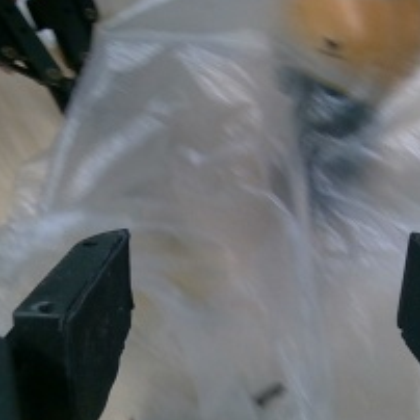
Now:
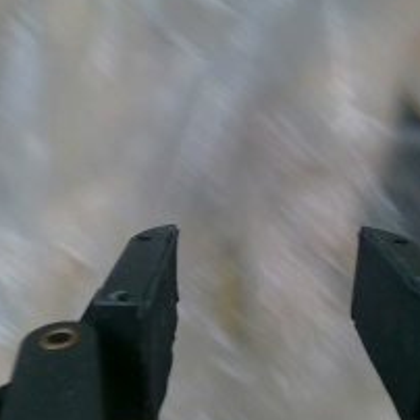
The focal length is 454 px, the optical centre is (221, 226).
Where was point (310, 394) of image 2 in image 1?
[242, 319]
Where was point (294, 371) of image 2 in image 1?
[225, 304]
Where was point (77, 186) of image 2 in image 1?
[11, 191]
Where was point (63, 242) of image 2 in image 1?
[3, 239]
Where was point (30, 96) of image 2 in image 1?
out of view
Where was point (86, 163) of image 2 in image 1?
[17, 171]
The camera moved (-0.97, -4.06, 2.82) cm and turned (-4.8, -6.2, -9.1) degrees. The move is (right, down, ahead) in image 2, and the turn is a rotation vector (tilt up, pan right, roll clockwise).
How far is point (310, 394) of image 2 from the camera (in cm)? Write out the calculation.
Same point in image 1: (242, 319)
Lens distortion: small
Corrected for the turn = (242, 319) rotated by (4.8, 6.2, 9.1) degrees = (279, 287)
Disparity in y = 287 - 394 = -107 px
Pixels from centre = 287 - 226 = 61 px
Depth = (focal length * move down - pixels from centre * move ahead) / disparity = (454 * (-4.06) - 61 * 2.82) / (-107) = (-1843.24 - 172.02) / (-107) = -2015.26 / (-107) = 18.8 cm
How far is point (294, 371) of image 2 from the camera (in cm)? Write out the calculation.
Same point in image 1: (225, 304)
Lens distortion: small
Corrected for the turn = (225, 304) rotated by (4.8, 6.2, 9.1) degrees = (265, 269)
Disparity in y = 269 - 371 = -102 px
Pixels from centre = 269 - 226 = 43 px
Depth = (focal length * move down - pixels from centre * move ahead) / disparity = (454 * (-4.06) - 43 * 2.82) / (-102) = (-1843.24 - 121.26) / (-102) = -1964.5 / (-102) = 19.3 cm
